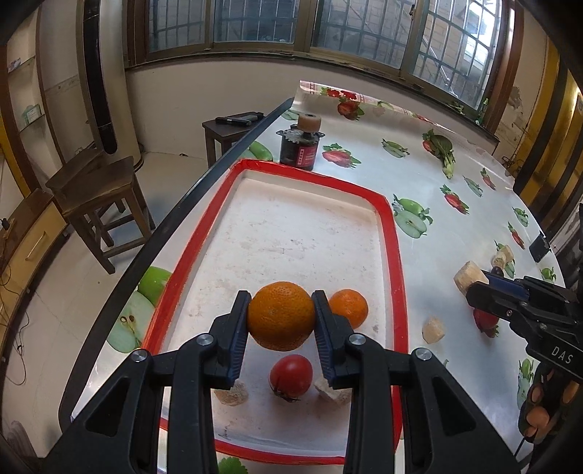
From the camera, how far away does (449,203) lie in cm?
35.3

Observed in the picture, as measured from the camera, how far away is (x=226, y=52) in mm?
1017

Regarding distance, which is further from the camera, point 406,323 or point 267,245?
point 267,245

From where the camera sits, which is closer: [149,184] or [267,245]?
[267,245]

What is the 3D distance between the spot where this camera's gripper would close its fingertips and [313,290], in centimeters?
8.7

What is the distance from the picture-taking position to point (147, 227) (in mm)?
918

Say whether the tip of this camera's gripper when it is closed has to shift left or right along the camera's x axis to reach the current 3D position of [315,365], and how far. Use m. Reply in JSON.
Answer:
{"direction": "right", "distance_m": 0.030}

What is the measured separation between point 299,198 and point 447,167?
1.425ft

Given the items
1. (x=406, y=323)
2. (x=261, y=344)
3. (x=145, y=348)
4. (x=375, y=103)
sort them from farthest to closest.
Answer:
(x=375, y=103)
(x=406, y=323)
(x=145, y=348)
(x=261, y=344)

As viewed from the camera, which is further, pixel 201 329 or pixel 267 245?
pixel 267 245

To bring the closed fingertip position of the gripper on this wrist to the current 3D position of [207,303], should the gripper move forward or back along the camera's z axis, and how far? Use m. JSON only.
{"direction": "forward", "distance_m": 0.058}

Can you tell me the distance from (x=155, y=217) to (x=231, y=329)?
1.412 meters

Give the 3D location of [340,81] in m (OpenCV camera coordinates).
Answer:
(0.347, -0.906, 1.031)

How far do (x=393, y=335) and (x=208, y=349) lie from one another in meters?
0.177

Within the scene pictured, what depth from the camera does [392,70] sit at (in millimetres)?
939

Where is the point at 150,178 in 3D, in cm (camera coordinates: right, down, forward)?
(-101.7, -47.9, 150.9)

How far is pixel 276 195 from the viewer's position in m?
0.286

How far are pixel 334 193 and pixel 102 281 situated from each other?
1243 millimetres

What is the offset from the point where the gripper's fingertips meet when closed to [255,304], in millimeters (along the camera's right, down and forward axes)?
(-12, -3, -25)

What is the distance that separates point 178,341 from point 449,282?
0.322m

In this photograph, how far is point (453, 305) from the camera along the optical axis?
213 millimetres

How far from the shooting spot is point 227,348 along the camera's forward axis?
76 millimetres

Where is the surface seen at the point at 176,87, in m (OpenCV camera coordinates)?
(-0.753, -1.101, 1.235)

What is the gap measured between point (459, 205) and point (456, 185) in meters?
0.098

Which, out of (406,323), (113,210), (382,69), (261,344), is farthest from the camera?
(113,210)

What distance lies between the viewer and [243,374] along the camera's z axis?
0.154 metres

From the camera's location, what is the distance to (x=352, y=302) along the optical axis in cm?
17.5
